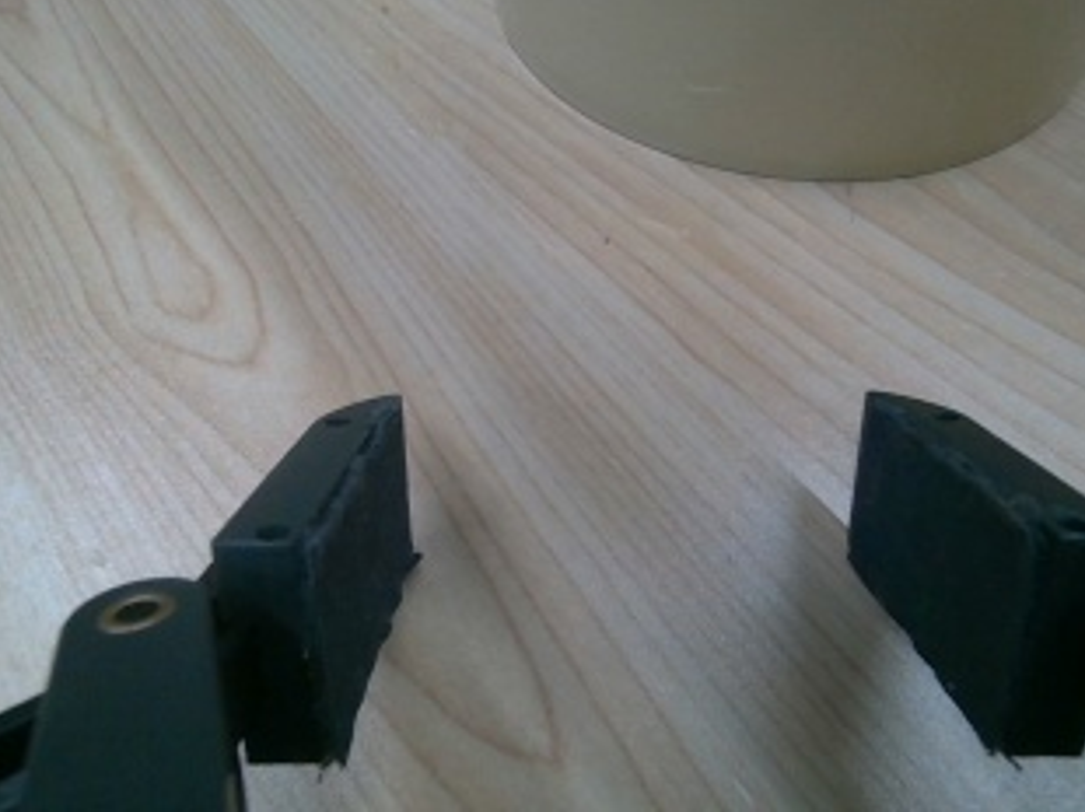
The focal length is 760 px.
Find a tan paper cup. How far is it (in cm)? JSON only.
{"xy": [806, 75], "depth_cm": 12.6}
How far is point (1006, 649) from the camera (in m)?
0.07
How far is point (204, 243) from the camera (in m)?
0.14
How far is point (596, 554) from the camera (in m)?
0.11
